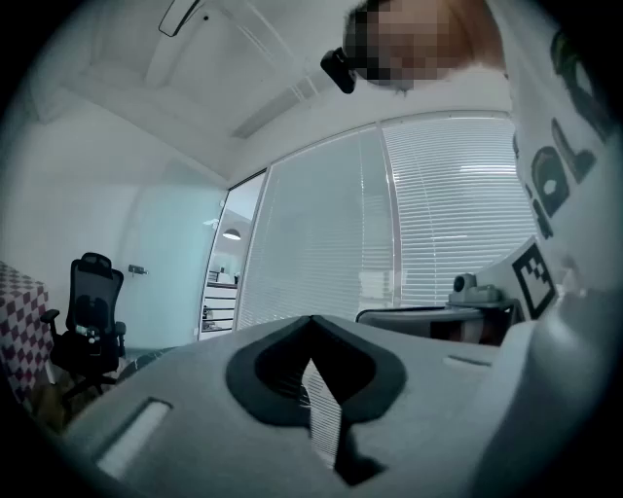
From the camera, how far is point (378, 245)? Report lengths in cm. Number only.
70.0

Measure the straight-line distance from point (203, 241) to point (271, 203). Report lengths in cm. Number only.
121.5

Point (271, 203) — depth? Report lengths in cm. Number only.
130.1

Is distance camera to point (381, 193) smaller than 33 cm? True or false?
False

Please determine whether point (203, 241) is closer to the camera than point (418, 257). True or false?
False

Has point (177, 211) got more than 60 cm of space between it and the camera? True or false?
True

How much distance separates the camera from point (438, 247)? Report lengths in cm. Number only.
53.4

